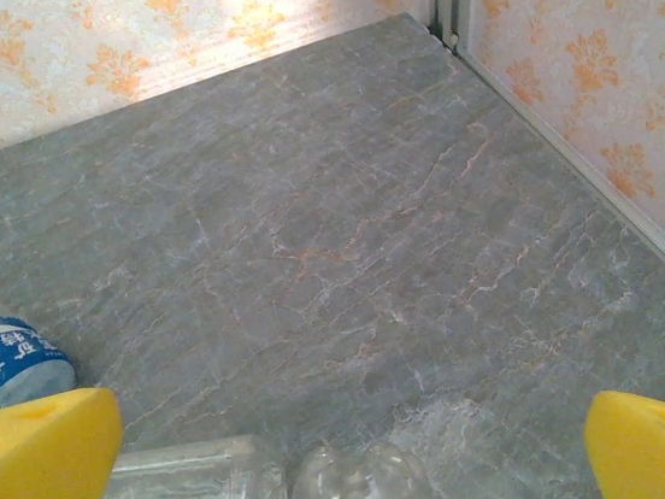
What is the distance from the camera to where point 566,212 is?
320 mm

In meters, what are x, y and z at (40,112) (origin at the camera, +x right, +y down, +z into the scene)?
(-0.281, -0.132, 0.457)

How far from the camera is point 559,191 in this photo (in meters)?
0.332

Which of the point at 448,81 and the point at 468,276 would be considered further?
the point at 448,81

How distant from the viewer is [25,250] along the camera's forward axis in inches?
15.01

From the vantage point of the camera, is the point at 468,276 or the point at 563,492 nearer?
the point at 563,492

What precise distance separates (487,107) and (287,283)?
0.754 feet

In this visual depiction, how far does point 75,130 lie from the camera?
1.533 ft

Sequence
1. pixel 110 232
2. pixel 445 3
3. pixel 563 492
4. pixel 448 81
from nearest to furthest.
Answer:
1. pixel 563 492
2. pixel 110 232
3. pixel 448 81
4. pixel 445 3

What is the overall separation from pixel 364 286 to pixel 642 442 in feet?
0.782

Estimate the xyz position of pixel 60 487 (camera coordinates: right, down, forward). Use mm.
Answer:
(-44, 39, 80)

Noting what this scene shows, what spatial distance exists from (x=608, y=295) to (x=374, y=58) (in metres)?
0.312

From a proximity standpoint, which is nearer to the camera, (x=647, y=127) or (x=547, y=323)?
(x=547, y=323)

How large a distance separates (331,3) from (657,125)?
1.059 feet

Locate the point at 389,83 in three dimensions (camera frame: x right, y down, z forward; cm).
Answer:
(5.4, -15.5, 43.5)

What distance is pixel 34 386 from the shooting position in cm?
26.7

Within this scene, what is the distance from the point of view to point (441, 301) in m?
0.297

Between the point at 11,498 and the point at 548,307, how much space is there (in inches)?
10.91

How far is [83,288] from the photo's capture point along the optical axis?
34.9 cm

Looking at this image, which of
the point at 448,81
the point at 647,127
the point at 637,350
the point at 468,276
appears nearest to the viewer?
the point at 637,350

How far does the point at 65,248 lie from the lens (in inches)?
14.78

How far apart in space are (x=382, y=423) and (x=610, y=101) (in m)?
0.299

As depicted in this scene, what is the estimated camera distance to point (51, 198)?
0.414 metres
